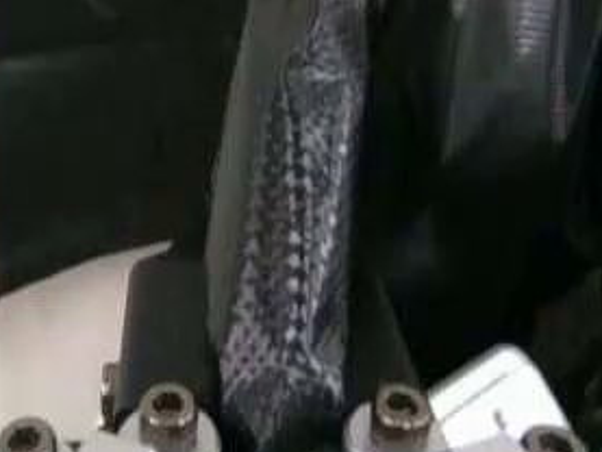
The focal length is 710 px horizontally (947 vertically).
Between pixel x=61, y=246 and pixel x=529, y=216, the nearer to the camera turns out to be pixel x=529, y=216.
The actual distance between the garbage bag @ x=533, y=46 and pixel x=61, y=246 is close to 33.9 cm.
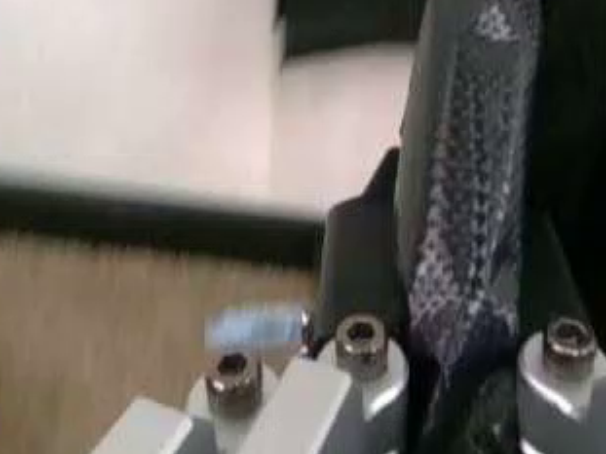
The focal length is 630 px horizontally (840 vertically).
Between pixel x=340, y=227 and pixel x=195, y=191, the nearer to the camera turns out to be pixel x=340, y=227.
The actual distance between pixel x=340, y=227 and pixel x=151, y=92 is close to 38.0 cm.
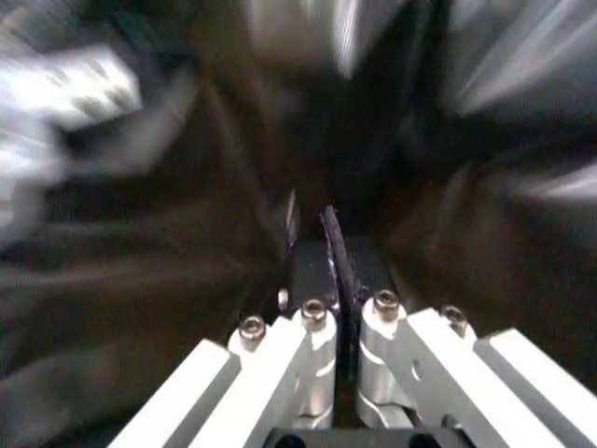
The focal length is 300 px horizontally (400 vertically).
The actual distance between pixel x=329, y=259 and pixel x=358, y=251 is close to 1.1 cm.
